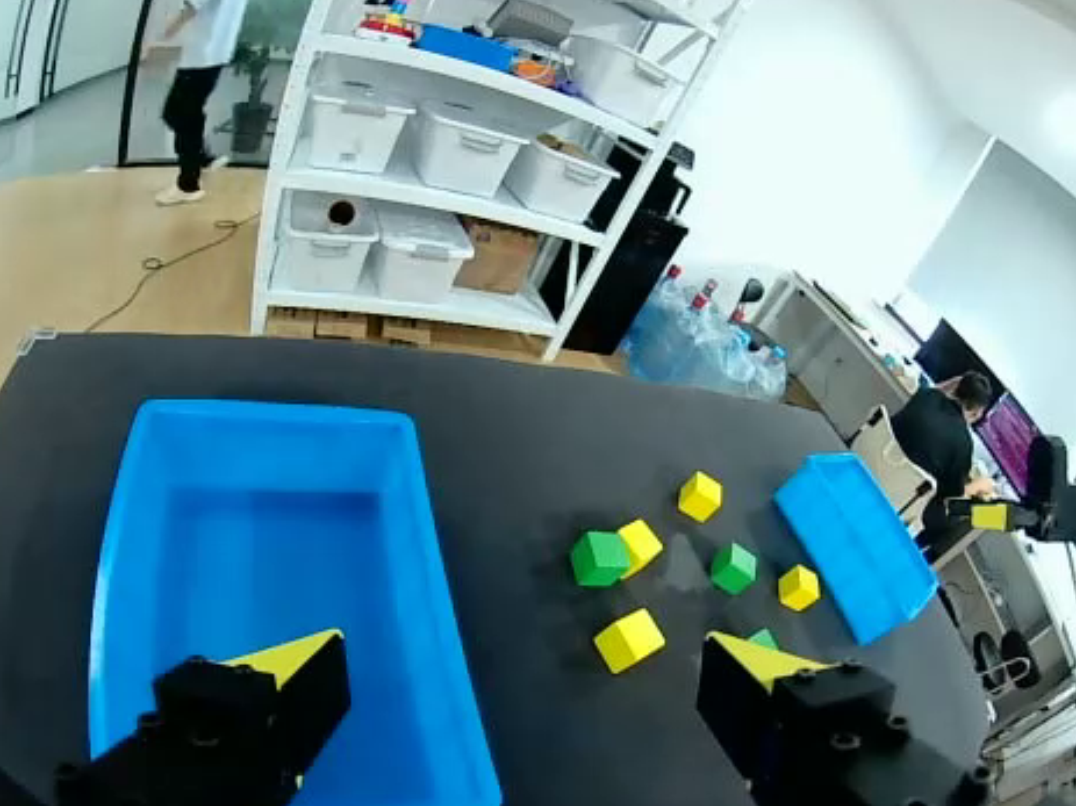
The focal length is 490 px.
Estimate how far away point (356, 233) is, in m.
1.255
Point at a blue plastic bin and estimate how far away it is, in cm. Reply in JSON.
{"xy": [833, 502], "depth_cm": 46.4}
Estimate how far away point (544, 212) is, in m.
1.448
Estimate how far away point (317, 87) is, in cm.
105.2
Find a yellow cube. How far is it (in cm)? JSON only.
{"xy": [630, 637], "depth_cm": 30.2}
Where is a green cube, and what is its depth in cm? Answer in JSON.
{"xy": [600, 556], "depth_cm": 33.8}
